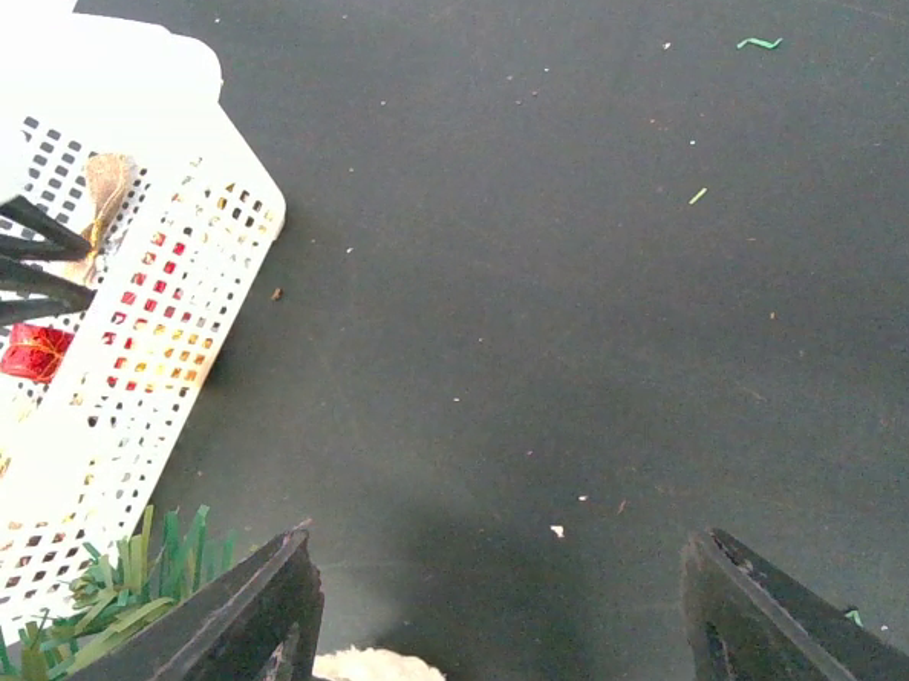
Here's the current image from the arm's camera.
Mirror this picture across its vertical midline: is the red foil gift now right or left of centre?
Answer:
right
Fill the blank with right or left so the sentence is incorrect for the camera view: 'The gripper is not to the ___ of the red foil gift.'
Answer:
right
